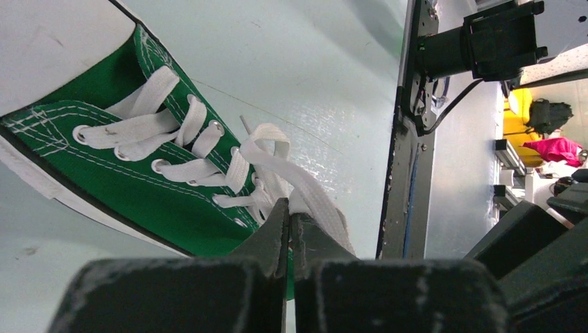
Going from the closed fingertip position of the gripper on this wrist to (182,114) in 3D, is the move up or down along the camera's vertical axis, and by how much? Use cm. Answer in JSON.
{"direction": "up", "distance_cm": 4.3}

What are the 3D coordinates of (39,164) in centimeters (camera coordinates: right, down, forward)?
(-11.1, -0.1, 12.7)

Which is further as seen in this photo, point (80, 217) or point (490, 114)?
point (490, 114)

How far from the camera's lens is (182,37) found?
20.2 cm

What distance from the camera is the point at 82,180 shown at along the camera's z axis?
13.5 centimetres

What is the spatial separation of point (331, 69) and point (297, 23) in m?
0.058

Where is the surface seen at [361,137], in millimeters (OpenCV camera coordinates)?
(76, -34, 348)

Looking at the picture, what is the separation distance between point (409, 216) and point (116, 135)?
38.5 cm

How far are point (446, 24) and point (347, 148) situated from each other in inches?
15.31

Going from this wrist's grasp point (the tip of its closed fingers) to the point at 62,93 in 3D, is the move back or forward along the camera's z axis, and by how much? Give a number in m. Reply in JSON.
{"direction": "back", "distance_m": 0.027}

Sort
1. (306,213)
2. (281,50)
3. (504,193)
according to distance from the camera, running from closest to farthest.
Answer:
(306,213) < (281,50) < (504,193)

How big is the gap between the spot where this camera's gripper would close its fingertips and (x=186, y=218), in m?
0.063

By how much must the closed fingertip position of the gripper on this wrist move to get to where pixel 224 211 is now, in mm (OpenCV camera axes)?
(-38, 7, 18)

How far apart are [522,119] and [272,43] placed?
403.9 cm

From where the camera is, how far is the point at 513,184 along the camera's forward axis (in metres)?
0.823

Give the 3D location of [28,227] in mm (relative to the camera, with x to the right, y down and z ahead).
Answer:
(-132, 30, 145)

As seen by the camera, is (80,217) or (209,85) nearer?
(80,217)

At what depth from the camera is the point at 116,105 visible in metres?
0.133

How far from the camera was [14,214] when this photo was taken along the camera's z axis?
142 millimetres

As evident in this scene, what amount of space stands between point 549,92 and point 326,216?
4.594 metres

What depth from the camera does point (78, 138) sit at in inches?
5.03

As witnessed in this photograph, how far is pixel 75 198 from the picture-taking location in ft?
0.453

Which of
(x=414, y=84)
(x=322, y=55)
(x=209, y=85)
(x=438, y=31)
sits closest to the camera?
(x=209, y=85)

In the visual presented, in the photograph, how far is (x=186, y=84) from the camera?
157mm

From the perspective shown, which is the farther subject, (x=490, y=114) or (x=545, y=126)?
(x=545, y=126)

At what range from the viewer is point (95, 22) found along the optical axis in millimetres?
129

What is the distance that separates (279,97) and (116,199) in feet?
0.514
